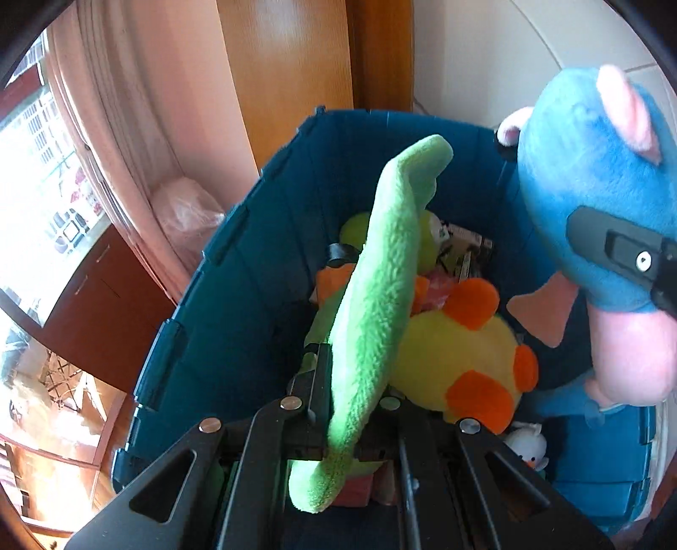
What's the as-the-crow-flies distance from the surface at [383, 277] to the surface at [228, 455]?
Answer: ~7.6cm
Need to know the nearer one: the surface at [457, 232] or the surface at [400, 235].
Answer: the surface at [400, 235]
Tell me if the surface at [383, 277] is nearer to the camera than 20cm.
Answer: yep
What's the depth of the surface at [375, 130] in this frame?
Answer: ~34.6cm
how far is the surface at [375, 130] from the surface at [276, 211] in real life
Answer: ~24.6cm
